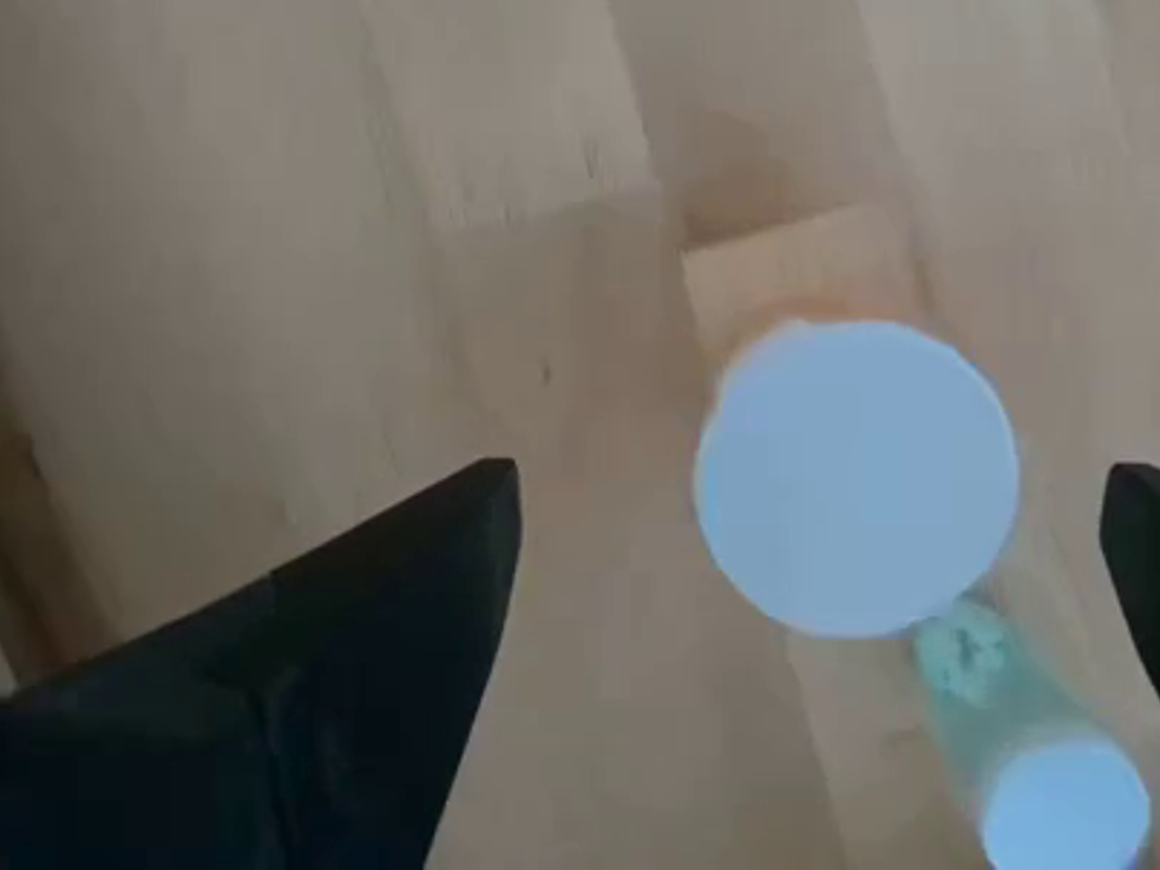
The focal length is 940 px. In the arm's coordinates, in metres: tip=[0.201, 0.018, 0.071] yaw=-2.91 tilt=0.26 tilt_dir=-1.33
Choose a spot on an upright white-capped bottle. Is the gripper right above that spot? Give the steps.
Upright white-capped bottle: pixel (856, 473)
Spot straight below the gripper: (802, 473)
Gap right in the image ≈ 0.007 m
Gap up in the image ≈ -0.001 m
Image right, in the arm's axes = (cos(yaw), sin(yaw)) = (cos(-2.91), sin(-2.91)) = (-0.973, -0.230)
Image up, in the arm's axes = (-sin(yaw), cos(yaw)) = (0.230, -0.973)
Move = gap right × image right + gap up × image up = 0.007 × (-0.973, -0.230) + (-0.001) × (0.230, -0.973) = (-0.007, -0.001) m
Target = tip + move = (0.201, 0.018) + (-0.007, -0.001) = (0.194, 0.017) m
Length of the move = √((-0.007)² + (-0.001)²) = 0.007 m
Lined up (within 0.02 m)? 0.007 < 0.02, so yes
